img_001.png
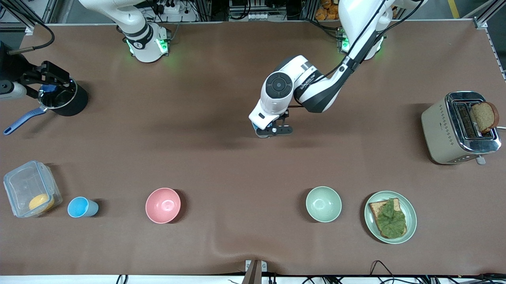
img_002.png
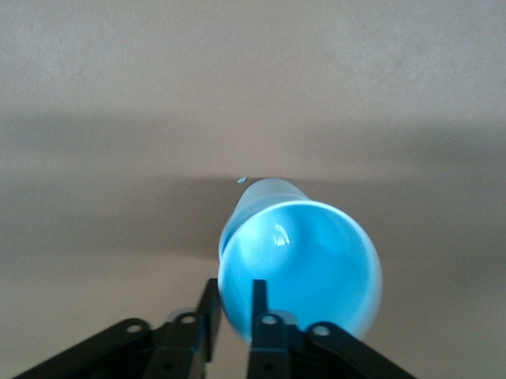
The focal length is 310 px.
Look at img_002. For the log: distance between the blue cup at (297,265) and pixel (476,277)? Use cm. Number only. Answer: 19.1
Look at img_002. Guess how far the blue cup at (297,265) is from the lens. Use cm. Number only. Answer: 23.5
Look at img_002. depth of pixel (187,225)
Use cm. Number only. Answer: 27.1
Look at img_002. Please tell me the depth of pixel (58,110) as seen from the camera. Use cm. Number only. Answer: 23.9
